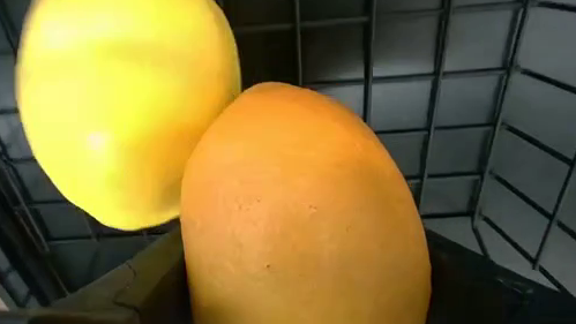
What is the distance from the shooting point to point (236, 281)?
0.067m

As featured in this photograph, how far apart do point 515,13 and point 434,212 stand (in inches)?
3.63

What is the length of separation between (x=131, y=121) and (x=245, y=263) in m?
0.046

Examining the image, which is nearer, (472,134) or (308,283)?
(308,283)

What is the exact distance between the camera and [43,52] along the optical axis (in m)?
0.086

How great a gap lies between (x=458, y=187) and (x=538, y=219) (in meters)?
0.048

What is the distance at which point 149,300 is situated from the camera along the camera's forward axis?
6.3cm

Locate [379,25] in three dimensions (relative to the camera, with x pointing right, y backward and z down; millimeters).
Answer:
(34, -143, -51)

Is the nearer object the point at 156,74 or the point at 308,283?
the point at 308,283

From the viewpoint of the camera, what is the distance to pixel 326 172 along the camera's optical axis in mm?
69

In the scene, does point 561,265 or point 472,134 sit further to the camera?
point 561,265

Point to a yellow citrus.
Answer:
(124, 88)

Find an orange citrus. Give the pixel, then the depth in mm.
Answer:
(304, 227), 66 mm

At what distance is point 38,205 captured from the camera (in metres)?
0.181

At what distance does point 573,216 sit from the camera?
19.0 cm

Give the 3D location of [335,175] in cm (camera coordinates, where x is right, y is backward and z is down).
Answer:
(0.8, -6.9, 0.3)

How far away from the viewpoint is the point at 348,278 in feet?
0.218

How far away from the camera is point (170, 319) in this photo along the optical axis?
0.073 metres

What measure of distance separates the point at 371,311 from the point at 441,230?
14.0cm
